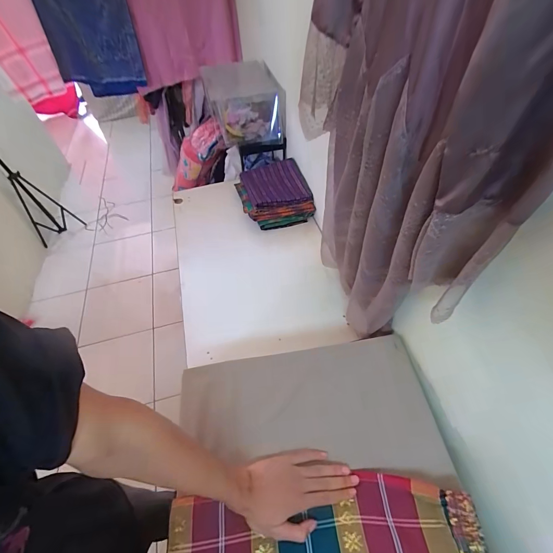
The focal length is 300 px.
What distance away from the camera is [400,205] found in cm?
48.3

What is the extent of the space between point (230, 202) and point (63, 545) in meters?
1.071

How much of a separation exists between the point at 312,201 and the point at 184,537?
967mm

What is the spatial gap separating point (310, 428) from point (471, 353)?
31.0 cm

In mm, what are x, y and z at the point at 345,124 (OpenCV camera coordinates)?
(140, -308, 602)

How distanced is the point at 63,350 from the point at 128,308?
1857 millimetres

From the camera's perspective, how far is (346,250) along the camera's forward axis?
748 mm

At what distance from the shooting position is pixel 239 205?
1192 mm

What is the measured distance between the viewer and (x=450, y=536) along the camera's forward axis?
446mm

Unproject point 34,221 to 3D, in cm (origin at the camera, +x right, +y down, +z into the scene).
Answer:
(-176.9, -40.5, 217.5)

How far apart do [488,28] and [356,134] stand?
0.323 m

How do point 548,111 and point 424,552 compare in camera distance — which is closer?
point 548,111

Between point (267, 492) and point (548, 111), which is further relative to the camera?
point (267, 492)

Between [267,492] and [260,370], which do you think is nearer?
[267,492]

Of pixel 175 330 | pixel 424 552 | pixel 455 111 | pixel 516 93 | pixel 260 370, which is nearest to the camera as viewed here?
pixel 516 93

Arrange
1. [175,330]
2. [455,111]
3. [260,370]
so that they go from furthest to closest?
[175,330] → [260,370] → [455,111]

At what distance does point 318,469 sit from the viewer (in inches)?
19.85

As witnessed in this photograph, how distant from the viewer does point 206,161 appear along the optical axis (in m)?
2.440

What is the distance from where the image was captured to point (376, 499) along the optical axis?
0.484m

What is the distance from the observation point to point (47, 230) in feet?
7.321

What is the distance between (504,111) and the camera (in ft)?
0.855

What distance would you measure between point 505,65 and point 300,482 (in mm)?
584

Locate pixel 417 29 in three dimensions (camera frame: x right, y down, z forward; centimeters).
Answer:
(16.4, -28.5, 34.4)
